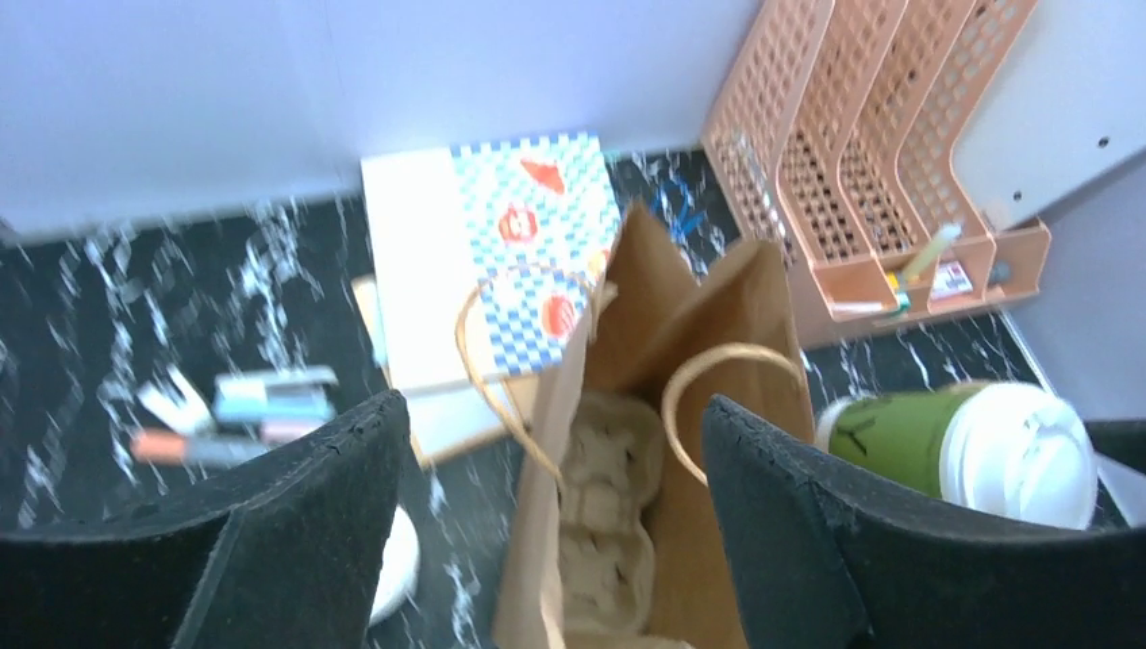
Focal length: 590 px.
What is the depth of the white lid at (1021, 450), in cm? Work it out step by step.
Real size ≈ 7.7 cm
Opposite edges: (947, 436), (1096, 466)
Apparent size = sqrt((1096 - 947)^2 + (466 - 436)^2) = 152 px
Distance = focal length * real size / apparent size = 590 * 7.7 / 152 = 29.9 cm
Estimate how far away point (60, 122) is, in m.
0.522
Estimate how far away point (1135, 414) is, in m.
0.650
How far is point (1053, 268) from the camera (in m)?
0.701
